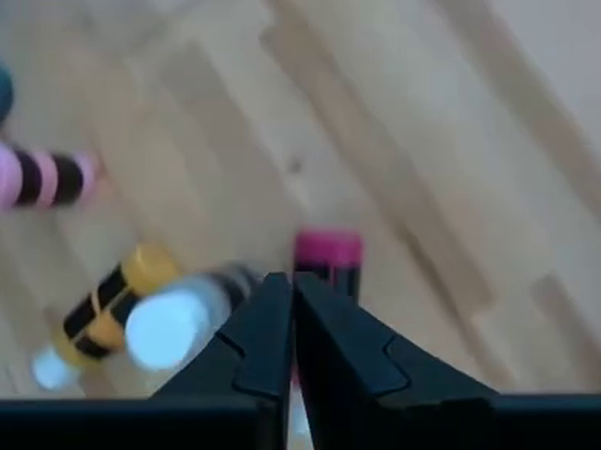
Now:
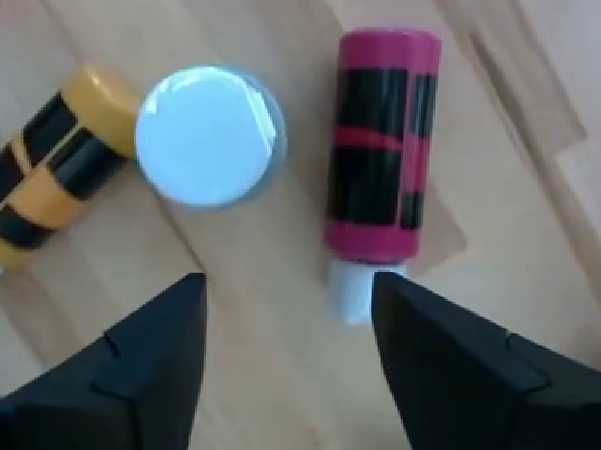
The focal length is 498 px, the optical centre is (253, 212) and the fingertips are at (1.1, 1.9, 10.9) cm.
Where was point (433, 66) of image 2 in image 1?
[357, 256]
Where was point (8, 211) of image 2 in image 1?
[85, 338]
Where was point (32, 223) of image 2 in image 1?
[98, 346]
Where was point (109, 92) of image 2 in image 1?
[146, 266]
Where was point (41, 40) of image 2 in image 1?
[117, 221]
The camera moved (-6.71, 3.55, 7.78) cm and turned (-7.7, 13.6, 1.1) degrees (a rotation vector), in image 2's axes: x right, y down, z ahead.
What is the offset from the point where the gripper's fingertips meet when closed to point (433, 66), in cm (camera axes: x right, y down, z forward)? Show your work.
Match in image 1: (357, 256)
Lens distortion: small
Corrected for the turn = (357, 256) rotated by (7.7, -13.6, -1.1) degrees = (237, 188)
Parallax in x = 237 − 433 = -196 px
Pixels from centre = 237 − 253 = -16 px
Depth = (focal length × move right − pixels from centre × move ahead) ÷ parallax = (498 × (-6.71) − (-16) × 7.78) ÷ (-196) = (-3341.58 − (-124.48)) ÷ (-196) = -3217.1 ÷ (-196) = 16.4 cm
Right of the camera = (x − centre x) × depth ÷ focal length = (433 − 253) × 16.4 ÷ 498 = 5.9 cm
Down from the camera = (y − centre y) × depth ÷ focal length = (66 − 212) × 16.4 ÷ 498 = -4.8 cm
Offset = (right, down, depth) − fingertips = (5.9, -4.8, 16.4) − (1.1, 1.9, 10.9) = (4.8, -6.7, 5.5) cm
Is that point where the fingertips would close? no
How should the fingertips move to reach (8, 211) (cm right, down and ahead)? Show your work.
Match in image 1: (85, 338)
Lens distortion: small
Corrected for the turn = (85, 338) rotated by (7.7, -13.6, -1.1) degrees = (-52, 284)
Parallax in y = 284 − 211 = 73 px
Pixels from centre = 284 − 212 = 72 px
Depth = (focal length × move down − pixels from centre × move ahead) ÷ parallax = (498 × 3.55 − 72 × 7.78) ÷ 73 = (1767.9 − 560.16) ÷ 73 = 1207.74 ÷ 73 = 16.5 cm
Right of the camera = (x − centre x) × depth ÷ focal length = (8 − 253) × 16.5 ÷ 498 = -8.1 cm
Down from the camera = (y − centre y) × depth ÷ focal length = (211 − 212) × 16.5 ÷ 498 = 0.0 cm
Offset = (right, down, depth) − fingertips = (-8.1, 0.0, 16.5) − (1.1, 1.9, 10.9) = (-9.2, -1.9, 5.6) cm
Is that point where the fingertips would close? no
